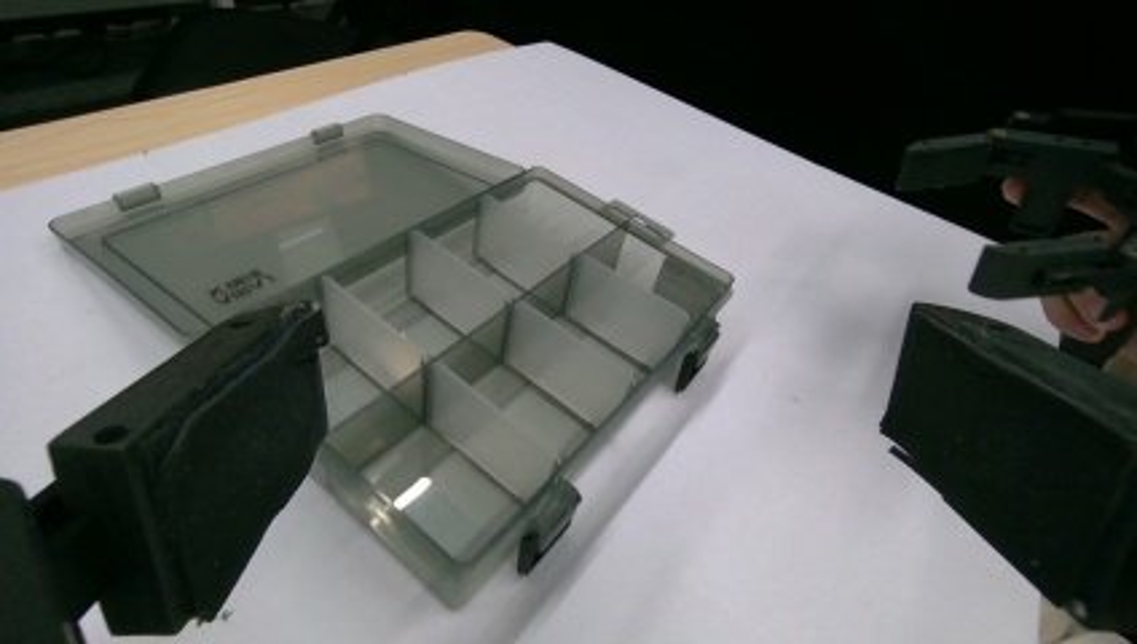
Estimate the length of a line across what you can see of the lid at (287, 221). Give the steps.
True size ≈ 20.1 cm
Edge pixels: (113, 278), (488, 156)
Size in pixels = √((488 − 113)² + (278 − 156)²) = 394 px
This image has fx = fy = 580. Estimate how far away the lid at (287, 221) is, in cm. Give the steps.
Distance from the camera = focal length × true size ÷ size in pixels = 580 × 20.1 ÷ 394 = 29.6 cm
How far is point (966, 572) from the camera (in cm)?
24.3
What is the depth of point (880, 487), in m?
0.267
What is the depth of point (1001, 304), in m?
0.398
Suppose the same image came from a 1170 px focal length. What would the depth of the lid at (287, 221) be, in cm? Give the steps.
Distance from the camera = focal length × true size ÷ size in pixels = 1170 × 20.1 ÷ 394 = 59.7 cm
